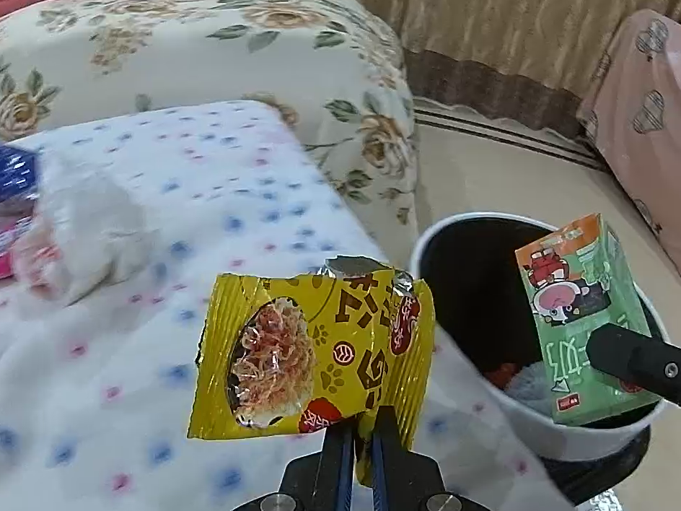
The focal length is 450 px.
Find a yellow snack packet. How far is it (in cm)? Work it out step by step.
Location: (311, 351)
Edges: (310, 431), (311, 273)
Size in the image = sqrt((311 - 310)^2 + (431 - 273)^2) = 158 px
Physical size ≈ 3.8 cm
Depth = focal length * physical size / size in the image = 450 * 3.8 / 158 = 10.8 cm
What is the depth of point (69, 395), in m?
0.153
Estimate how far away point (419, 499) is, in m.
0.080
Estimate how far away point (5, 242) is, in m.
0.188
